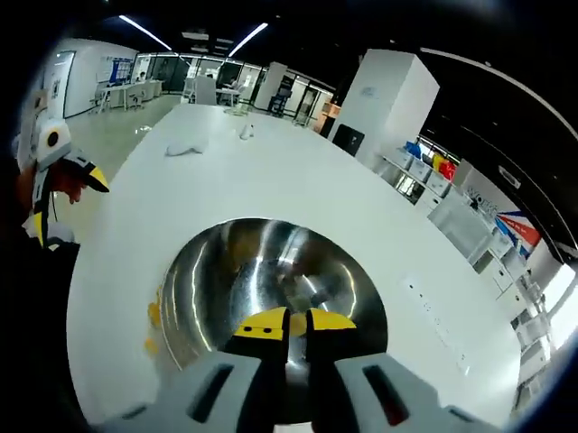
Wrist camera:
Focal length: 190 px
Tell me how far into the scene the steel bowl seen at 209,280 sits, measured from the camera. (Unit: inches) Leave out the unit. 5.5
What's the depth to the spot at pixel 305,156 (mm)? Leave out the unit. 809
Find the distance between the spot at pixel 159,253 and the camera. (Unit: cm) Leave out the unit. 21.3
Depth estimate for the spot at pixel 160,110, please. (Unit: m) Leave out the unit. 3.842
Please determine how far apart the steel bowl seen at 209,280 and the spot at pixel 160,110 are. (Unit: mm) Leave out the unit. 6309
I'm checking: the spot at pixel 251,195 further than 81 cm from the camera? nope
